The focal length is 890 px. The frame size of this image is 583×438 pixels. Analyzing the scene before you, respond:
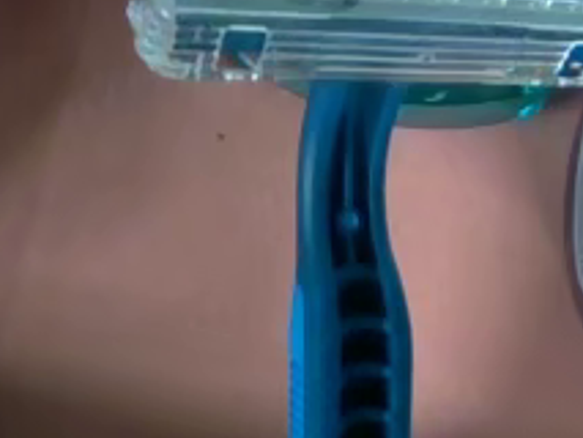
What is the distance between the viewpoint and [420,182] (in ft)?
0.79

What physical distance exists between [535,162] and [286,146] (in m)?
0.07

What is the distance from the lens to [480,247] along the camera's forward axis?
237 millimetres

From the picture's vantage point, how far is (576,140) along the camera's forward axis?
9.21 inches

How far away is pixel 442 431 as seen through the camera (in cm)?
23.1

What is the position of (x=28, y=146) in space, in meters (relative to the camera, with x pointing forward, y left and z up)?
(0.249, 0.072, 0.020)

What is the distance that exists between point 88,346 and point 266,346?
0.164 feet

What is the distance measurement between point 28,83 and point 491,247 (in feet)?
0.43

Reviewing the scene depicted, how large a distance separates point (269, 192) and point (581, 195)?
0.272 feet

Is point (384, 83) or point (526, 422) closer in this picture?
point (384, 83)

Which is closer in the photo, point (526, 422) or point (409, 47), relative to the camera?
point (409, 47)

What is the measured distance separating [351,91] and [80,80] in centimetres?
18.1

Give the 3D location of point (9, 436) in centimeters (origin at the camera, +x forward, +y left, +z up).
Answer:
(24.5, 7.8, -6.1)

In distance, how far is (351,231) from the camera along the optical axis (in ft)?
0.29

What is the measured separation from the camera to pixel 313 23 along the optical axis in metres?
0.09

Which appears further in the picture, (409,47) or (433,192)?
(433,192)

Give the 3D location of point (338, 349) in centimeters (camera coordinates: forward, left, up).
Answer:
(8.4, -0.4, -1.2)

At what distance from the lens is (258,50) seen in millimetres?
85

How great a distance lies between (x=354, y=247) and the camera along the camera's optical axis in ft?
0.29

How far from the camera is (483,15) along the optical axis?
9.0 centimetres
